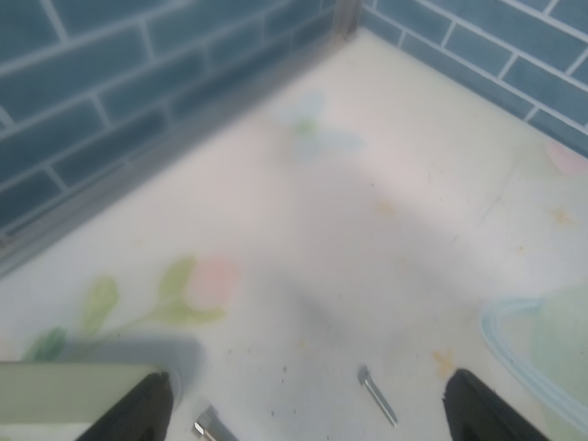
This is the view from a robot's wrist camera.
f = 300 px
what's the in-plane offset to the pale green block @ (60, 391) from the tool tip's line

left 0.151 metres, then down 0.090 metres

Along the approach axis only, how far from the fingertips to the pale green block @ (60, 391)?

0.053 metres

